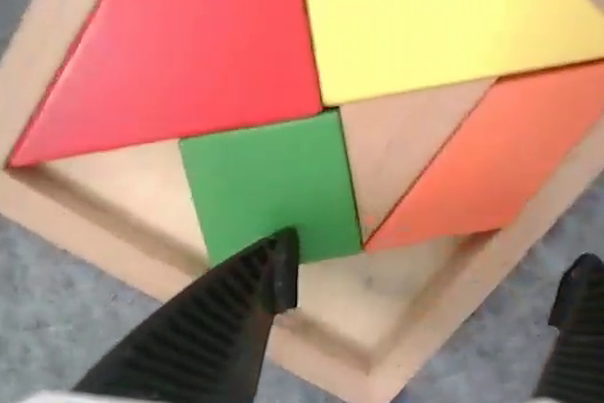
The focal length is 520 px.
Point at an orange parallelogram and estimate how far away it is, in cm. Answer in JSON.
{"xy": [502, 151], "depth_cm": 12.2}
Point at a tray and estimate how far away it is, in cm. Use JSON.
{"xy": [525, 223], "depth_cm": 12.8}
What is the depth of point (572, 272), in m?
0.108
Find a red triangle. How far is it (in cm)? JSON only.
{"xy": [194, 47], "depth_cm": 11.2}
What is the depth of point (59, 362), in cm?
14.6
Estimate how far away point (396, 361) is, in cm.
14.1
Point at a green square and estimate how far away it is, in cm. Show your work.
Position in the image: (270, 184)
Opposite edges: (196, 211), (350, 180)
Apparent size = sqrt((350 - 196)**2 + (211 - 180)**2) = 157 px
Actual size ~ 3.8 cm
Distance = focal length * actual size / apparent size = 520 * 3.8 / 157 = 12.6 cm
